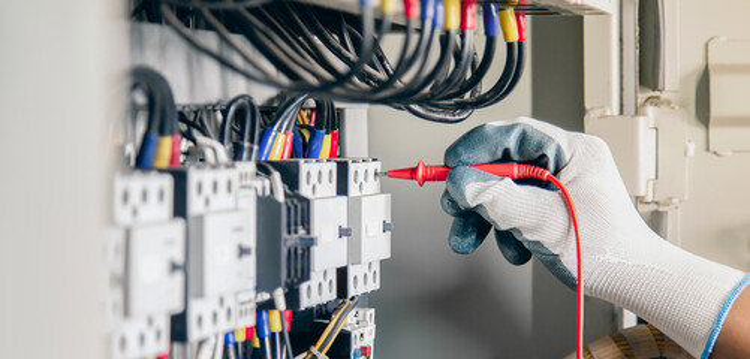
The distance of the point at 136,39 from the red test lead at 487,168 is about 12 inches.
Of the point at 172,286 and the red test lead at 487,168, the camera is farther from the red test lead at 487,168.
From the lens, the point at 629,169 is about 49 inches away.
